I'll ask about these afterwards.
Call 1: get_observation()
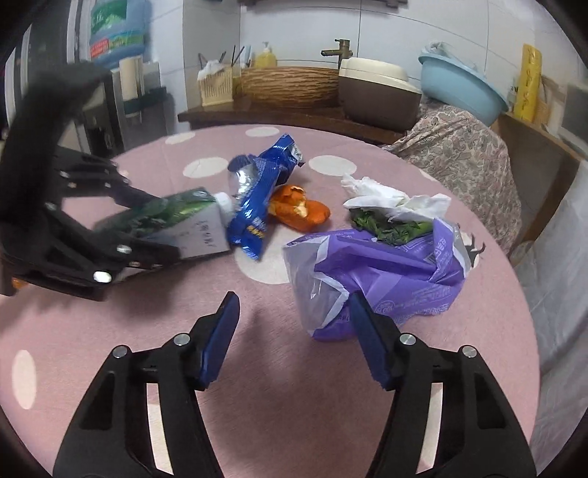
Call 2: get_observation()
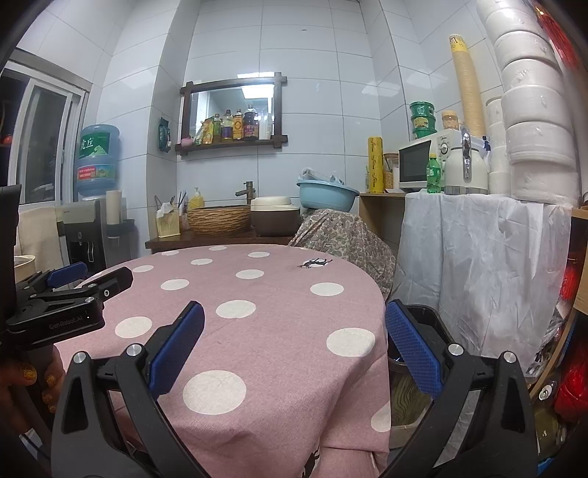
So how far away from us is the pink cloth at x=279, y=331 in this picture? Close to 31.2 cm.
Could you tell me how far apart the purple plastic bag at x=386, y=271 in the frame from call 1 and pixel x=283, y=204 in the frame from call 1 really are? Best guess: 11.5 cm.
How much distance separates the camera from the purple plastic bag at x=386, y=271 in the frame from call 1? The camera is 12.2 cm from the purple plastic bag at x=386, y=271 in the frame from call 1.
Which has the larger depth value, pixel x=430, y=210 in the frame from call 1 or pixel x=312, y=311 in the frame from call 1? Looks like pixel x=430, y=210 in the frame from call 1.
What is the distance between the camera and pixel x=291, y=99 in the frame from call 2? The depth is 137.7 cm.
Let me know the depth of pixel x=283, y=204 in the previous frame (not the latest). It's 20.5 cm away.
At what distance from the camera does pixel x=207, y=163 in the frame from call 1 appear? Around 31.8 cm.
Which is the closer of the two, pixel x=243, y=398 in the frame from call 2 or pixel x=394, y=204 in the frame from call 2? I'd say pixel x=243, y=398 in the frame from call 2.
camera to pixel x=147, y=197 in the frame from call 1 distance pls It's about 16.2 cm away.
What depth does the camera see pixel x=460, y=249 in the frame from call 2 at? Close to 52.9 cm.
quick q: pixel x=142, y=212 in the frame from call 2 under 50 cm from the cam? no
